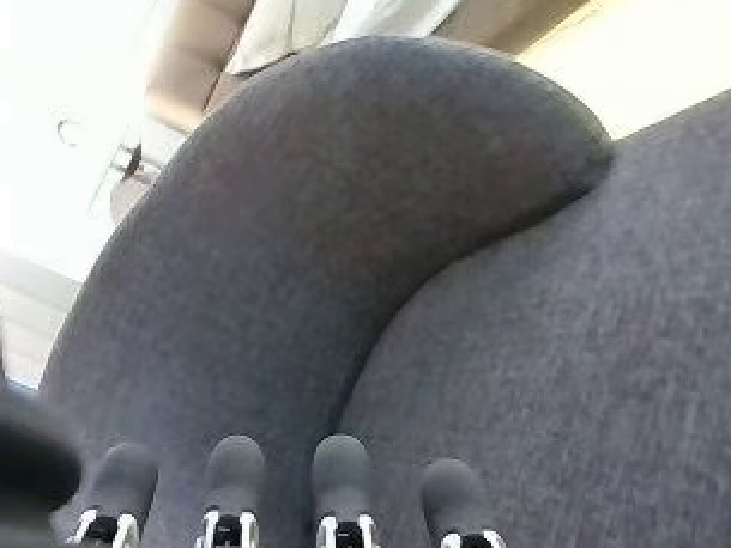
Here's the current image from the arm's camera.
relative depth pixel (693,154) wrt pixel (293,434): -12.7 inches
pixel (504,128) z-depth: 30.4 inches
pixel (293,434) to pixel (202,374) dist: 5.9 inches
